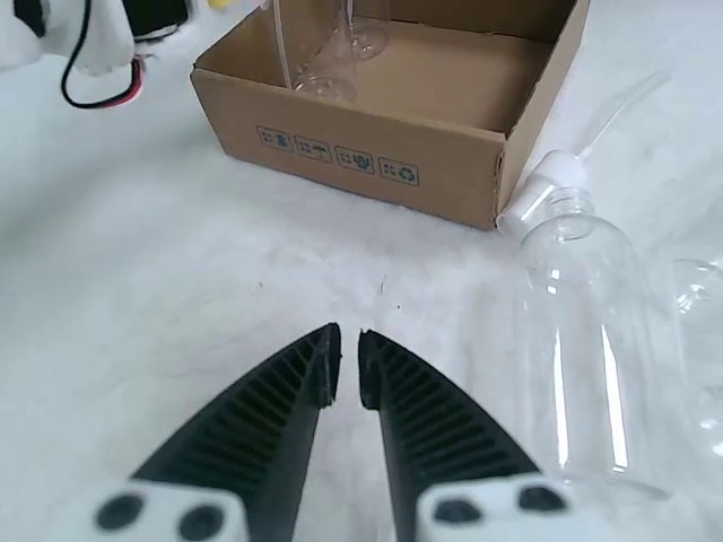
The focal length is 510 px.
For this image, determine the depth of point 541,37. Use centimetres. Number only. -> 34.1
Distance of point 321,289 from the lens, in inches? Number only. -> 9.4
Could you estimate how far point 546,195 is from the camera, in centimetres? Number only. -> 23.5
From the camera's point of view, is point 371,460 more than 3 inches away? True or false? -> true
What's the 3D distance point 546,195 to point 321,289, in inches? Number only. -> 4.4
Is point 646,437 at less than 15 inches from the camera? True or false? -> true
